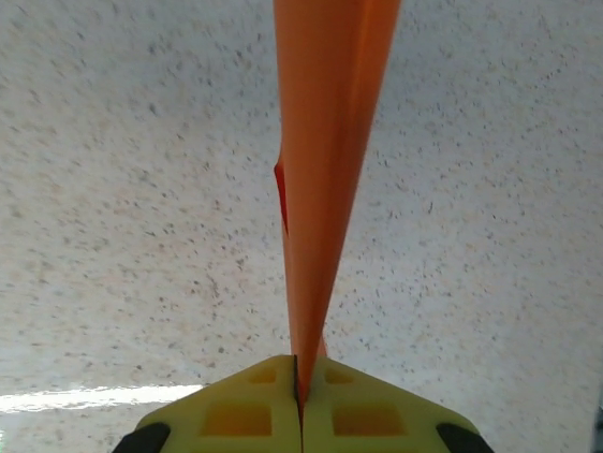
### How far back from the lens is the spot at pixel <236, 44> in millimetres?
239 mm

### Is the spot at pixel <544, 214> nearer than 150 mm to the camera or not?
no

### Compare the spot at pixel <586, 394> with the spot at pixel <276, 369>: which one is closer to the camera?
the spot at pixel <276, 369>

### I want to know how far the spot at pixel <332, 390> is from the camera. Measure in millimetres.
73 mm

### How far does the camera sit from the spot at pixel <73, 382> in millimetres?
225 mm

